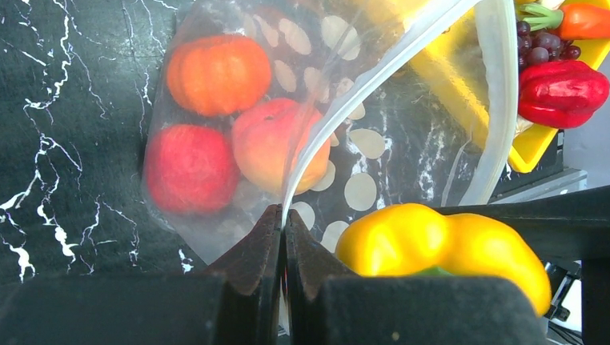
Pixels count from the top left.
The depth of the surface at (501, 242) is 12 cm.
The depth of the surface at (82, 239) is 30 cm.
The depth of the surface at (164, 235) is 33 cm.
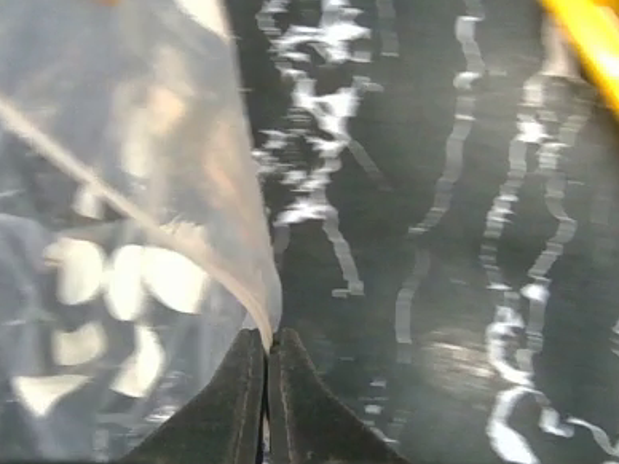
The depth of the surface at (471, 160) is 31 cm.
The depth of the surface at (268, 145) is 34 cm.
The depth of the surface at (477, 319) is 31 cm.
